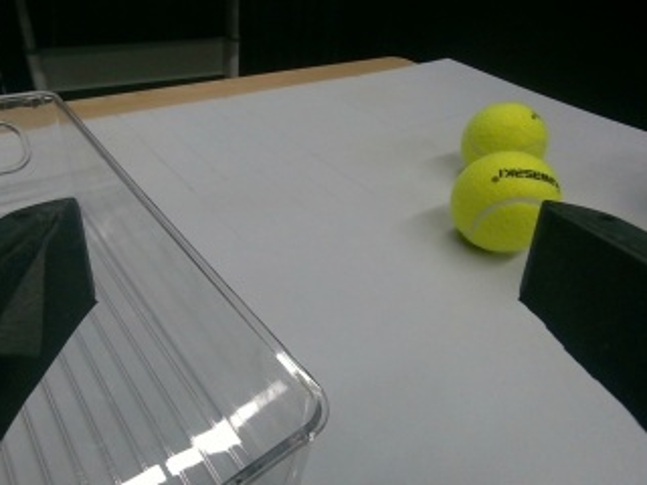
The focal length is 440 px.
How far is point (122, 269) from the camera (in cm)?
25.3
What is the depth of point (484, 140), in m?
0.349
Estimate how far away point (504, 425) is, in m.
0.200
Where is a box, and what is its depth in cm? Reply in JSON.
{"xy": [174, 399], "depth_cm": 19.4}
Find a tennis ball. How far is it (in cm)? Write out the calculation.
Location: (506, 182)
Edges: (473, 241), (531, 153)
Size in pixels = sqrt((531 - 473)^2 + (241 - 153)^2) = 105 px
Physical size: about 6.6 cm
Distance = focal length * physical size / size in pixels = 440 * 6.6 / 105 = 27.7 cm
